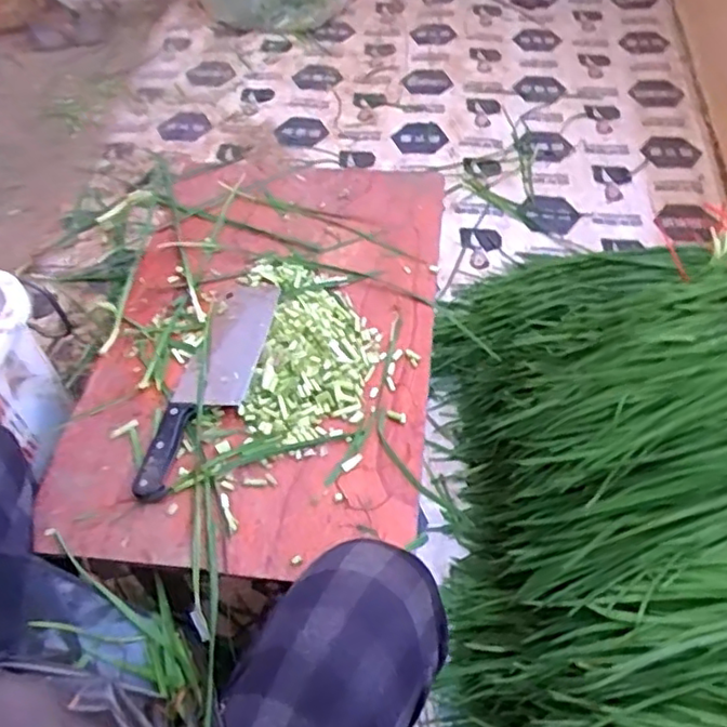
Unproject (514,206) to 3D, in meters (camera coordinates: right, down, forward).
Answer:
(0.332, -0.346, 1.501)

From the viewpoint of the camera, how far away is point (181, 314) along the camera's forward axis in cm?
84.3

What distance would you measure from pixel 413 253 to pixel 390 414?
0.256m

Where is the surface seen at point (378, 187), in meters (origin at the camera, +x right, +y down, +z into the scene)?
(0.021, -0.250, 0.971)

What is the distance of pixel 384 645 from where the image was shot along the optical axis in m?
0.486

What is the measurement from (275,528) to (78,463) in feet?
0.778

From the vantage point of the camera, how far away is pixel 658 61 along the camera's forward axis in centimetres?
179.6

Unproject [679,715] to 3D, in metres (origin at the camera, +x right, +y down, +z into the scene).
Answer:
(0.292, 0.325, 0.630)

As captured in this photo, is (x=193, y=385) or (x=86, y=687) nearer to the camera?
(x=86, y=687)

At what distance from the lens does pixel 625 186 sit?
59.57 inches

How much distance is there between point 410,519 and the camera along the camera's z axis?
675mm

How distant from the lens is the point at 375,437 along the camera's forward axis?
2.364ft

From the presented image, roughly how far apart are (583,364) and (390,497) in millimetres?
384

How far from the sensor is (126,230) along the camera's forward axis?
149.4cm

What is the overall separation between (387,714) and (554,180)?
4.330 feet

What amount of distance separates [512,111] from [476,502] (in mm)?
1051

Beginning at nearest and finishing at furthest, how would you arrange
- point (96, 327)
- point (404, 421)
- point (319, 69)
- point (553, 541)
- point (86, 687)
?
point (86, 687) → point (404, 421) → point (553, 541) → point (96, 327) → point (319, 69)

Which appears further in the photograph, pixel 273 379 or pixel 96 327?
pixel 96 327

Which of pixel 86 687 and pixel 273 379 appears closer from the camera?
pixel 86 687

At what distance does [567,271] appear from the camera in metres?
1.244

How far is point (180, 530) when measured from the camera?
67.5cm

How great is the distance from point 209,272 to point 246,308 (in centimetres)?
9.7

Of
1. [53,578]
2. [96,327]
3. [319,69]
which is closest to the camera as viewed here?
[53,578]
